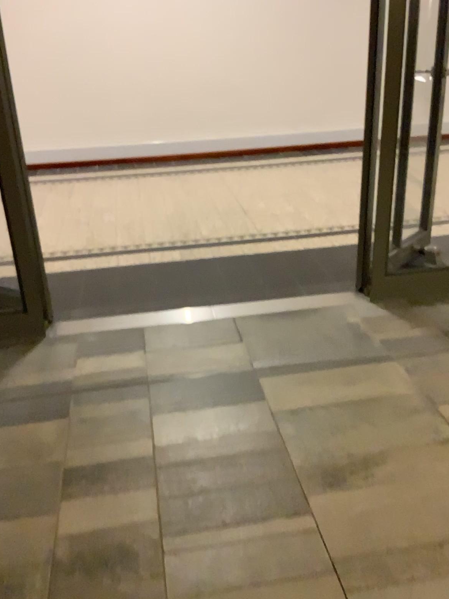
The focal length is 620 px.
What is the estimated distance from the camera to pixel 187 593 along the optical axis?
161cm

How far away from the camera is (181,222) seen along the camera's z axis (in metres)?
4.56

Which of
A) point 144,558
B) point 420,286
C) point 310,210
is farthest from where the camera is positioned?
point 310,210

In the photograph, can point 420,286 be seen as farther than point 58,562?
Yes

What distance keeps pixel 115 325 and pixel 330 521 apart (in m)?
1.61

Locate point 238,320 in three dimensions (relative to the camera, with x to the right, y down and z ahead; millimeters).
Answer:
(73, 105, 3086)

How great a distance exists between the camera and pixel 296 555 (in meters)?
1.71

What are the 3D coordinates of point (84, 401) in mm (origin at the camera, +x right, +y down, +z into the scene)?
(-562, 406, 2468)

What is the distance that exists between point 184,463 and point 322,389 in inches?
27.0

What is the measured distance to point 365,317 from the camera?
3.02 metres

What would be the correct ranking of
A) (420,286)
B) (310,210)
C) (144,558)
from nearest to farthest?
(144,558)
(420,286)
(310,210)

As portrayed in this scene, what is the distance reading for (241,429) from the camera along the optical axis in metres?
2.25

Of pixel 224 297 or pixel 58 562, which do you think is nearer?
pixel 58 562

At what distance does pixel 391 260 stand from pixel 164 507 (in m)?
2.09

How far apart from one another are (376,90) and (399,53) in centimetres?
18

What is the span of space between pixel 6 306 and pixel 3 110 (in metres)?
1.02

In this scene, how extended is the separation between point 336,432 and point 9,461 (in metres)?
1.16

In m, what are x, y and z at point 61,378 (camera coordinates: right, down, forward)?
(-0.70, 0.33, 2.64)

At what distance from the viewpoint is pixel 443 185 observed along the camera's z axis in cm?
469

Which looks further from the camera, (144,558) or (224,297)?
(224,297)

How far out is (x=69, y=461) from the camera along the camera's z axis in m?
2.12

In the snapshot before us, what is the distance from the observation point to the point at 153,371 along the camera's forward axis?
266cm

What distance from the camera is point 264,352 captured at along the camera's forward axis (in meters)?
2.78
